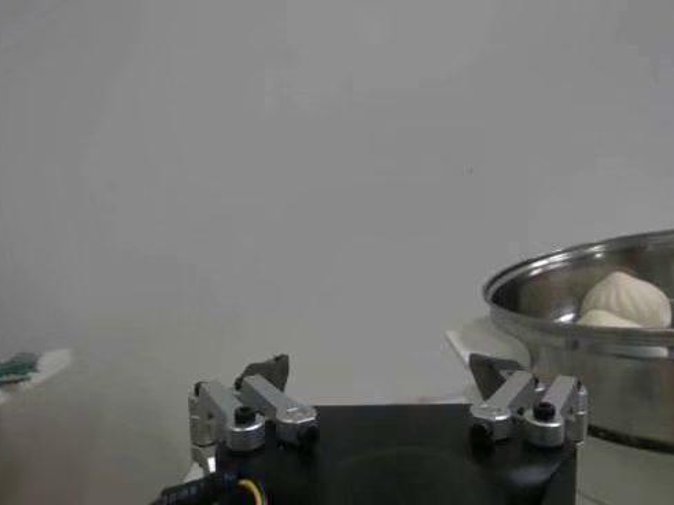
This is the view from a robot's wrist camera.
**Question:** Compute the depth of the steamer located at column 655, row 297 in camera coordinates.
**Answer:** ~0.401 m

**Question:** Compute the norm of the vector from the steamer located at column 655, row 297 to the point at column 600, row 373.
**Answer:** ~0.201 m

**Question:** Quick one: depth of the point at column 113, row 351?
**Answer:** ~0.706 m

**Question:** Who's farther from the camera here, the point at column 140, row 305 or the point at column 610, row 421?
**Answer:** the point at column 140, row 305

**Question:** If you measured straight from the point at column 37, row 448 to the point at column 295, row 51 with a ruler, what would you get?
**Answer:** ~0.738 m

